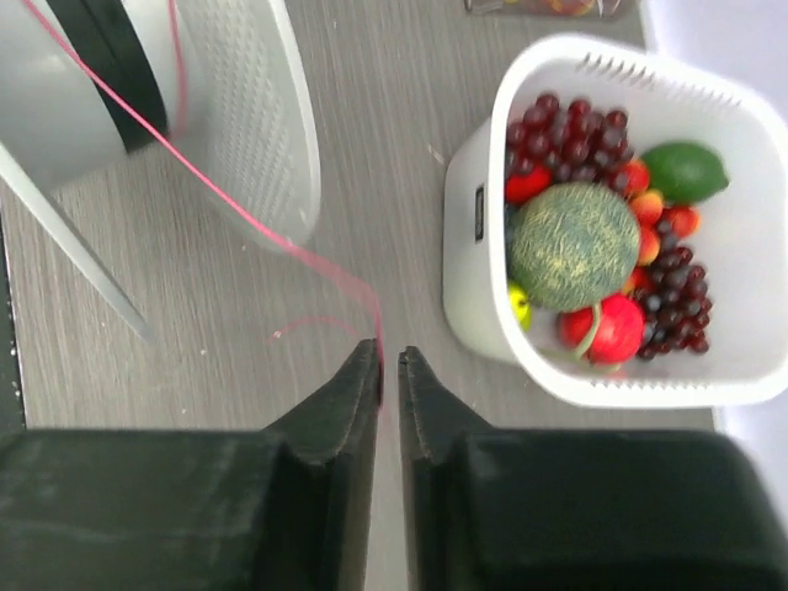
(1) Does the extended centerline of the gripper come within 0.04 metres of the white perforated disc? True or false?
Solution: false
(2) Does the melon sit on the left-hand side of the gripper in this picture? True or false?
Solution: false
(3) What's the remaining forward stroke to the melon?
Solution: 0.205 metres
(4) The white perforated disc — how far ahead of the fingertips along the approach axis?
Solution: 0.055 metres
